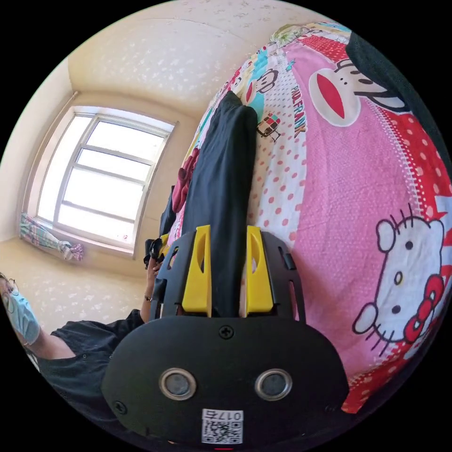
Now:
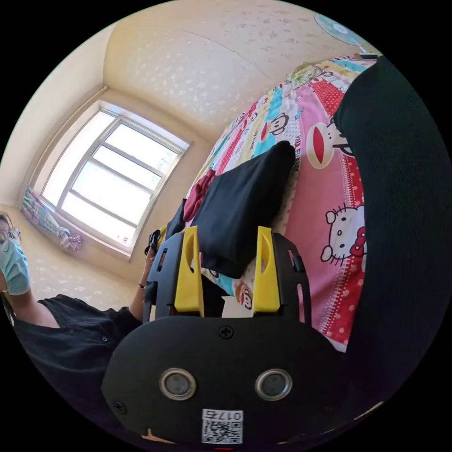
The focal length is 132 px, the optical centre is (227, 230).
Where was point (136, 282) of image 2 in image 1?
[143, 279]
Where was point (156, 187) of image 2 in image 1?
[147, 177]
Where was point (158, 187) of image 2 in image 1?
[148, 177]
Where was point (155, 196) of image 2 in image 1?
[146, 187]
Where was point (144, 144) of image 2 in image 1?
[127, 135]
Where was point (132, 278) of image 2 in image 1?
[139, 274]
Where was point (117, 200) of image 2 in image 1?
[110, 200]
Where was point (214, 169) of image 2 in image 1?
[200, 147]
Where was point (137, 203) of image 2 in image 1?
[131, 198]
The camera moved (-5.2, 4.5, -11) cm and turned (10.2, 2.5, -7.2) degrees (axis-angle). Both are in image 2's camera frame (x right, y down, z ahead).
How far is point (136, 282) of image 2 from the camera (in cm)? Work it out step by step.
Match in image 1: (143, 279)
Lens distortion: too large to triangulate
Depth by eye ≈ 143.9 cm
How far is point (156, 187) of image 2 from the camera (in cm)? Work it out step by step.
Match in image 1: (147, 177)
Lens distortion: too large to triangulate
Depth by eye ≈ 171.3 cm
